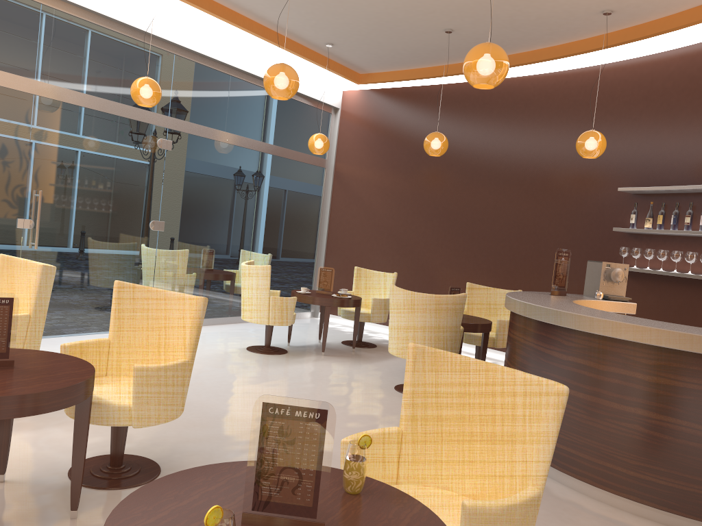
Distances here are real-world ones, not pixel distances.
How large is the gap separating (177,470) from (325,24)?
5837 millimetres

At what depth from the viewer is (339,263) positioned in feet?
32.8

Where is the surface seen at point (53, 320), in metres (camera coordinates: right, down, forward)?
(-3.19, 0.61, 6.52)

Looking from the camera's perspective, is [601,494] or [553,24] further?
[553,24]

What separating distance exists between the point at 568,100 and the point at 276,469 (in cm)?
724

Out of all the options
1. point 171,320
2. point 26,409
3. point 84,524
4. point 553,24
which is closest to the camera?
point 26,409

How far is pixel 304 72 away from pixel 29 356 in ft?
23.5

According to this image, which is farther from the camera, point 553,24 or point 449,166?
point 449,166

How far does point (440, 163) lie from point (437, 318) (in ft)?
13.1

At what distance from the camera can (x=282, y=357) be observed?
22.2 feet

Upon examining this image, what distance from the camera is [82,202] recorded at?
6637mm

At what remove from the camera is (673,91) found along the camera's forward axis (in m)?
6.51

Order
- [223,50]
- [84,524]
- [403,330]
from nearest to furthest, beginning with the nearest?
[84,524]
[403,330]
[223,50]

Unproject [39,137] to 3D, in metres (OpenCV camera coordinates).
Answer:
(-3.17, -1.28, 6.18)

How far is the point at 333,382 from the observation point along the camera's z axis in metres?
5.89

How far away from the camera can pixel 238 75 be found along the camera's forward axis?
8248 mm

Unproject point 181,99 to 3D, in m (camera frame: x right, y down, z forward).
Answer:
(-2.11, -2.03, 7.55)

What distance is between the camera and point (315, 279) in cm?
1013

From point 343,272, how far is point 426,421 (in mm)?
7507

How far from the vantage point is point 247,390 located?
5.27m

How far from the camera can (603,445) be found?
3618 mm

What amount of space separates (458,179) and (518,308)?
15.3ft

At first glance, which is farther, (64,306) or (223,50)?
(223,50)
